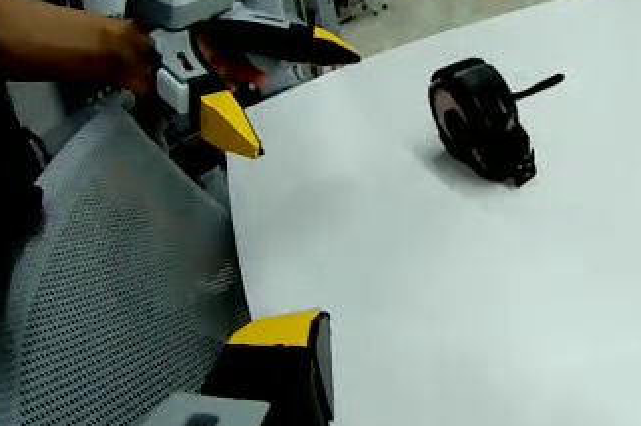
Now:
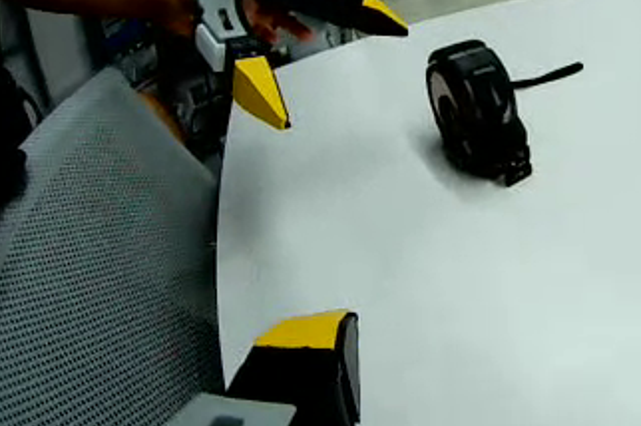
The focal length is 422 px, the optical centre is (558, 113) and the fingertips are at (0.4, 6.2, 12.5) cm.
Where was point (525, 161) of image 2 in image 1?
[530, 164]
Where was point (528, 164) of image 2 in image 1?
[533, 166]
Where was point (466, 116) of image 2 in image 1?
[475, 126]
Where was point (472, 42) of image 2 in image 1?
[472, 60]
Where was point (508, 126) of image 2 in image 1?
[510, 133]
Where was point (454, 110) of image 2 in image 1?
[463, 122]
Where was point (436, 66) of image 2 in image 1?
[441, 84]
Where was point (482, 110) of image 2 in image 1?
[490, 120]
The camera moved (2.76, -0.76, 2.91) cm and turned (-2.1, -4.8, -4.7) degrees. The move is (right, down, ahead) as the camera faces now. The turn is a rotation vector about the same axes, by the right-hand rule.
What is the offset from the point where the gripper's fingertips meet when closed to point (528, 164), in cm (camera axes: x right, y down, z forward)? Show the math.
Match in image 1: (533, 166)
Lens distortion: small
Corrected for the turn = (533, 166) rotated by (2.1, 4.8, 4.7) degrees = (565, 150)
Parallax in x = 565 - 528 = 37 px
Pixels from centre = 565 - 558 = 7 px
Depth = (focal length · move right - pixels from centre · move ahead) / parallax = (422 · 2.76 - 7 · 2.91) / 37 = (1164.72 - 20.37) / 37 = 1144.35 / 37 = 30.9 cm
Right of the camera = (x - centre x) · depth / focal length = (528 - 558) · 30.9 / 422 = -2.2 cm
Down from the camera = (y - centre y) · depth / focal length = (164 - 113) · 30.9 / 422 = 3.7 cm
Offset = (right, down, depth) - fingertips = (-2.2, 3.7, 30.9) - (0.4, 6.2, 12.5) = (-2.6, -2.5, 18.4) cm
Between the fingers? no
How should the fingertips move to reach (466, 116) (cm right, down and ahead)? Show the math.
Match in image 1: (475, 126)
Lens distortion: small
Corrected for the turn = (475, 126) rotated by (2.1, 4.8, 4.7) degrees = (511, 105)
Parallax in x = 511 - 466 = 45 px
Pixels from centre = 511 - 558 = -47 px
Depth = (focal length · move right - pixels from centre · move ahead) / parallax = (422 · 2.76 - (-47) · 2.91) / 45 = (1164.72 - (-136.77)) / 45 = 1301.49 / 45 = 28.9 cm
Right of the camera = (x - centre x) · depth / focal length = (466 - 558) · 28.9 / 422 = -6.3 cm
Down from the camera = (y - centre y) · depth / focal length = (116 - 113) · 28.9 / 422 = 0.2 cm
Offset = (right, down, depth) - fingertips = (-6.3, 0.2, 28.9) - (0.4, 6.2, 12.5) = (-6.7, -6.0, 16.4) cm
Between the fingers? no
